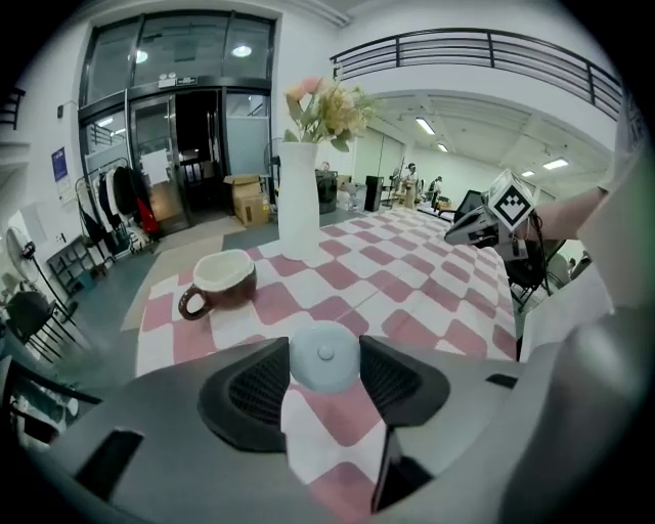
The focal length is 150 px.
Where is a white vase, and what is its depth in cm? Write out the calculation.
Pixel: (299, 193)
Edge pixels: (278, 201), (317, 201)
Apparent span = 317 - 278 = 39 px
Physical span ≈ 7.5 cm
Depth = focal length * physical span / apparent span = 150 * 7.5 / 39 = 28.8 cm
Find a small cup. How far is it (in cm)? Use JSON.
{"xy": [215, 273], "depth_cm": 20.5}
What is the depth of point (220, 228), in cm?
221.3
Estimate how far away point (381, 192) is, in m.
3.812
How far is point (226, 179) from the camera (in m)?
2.098
